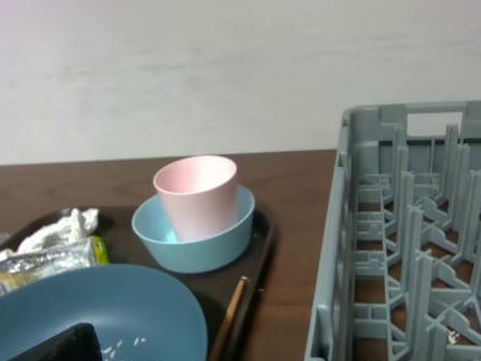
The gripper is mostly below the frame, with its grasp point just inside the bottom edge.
I need the approach-axis distance from the fingertips to the pink cup.
Approx. 9.5 in
whats the distance to the light blue bowl near (x=201, y=255) from the gripper fingers
Approx. 11.0 in
Please say whether the pink cup lies to the right of the robot's hand.
Nope
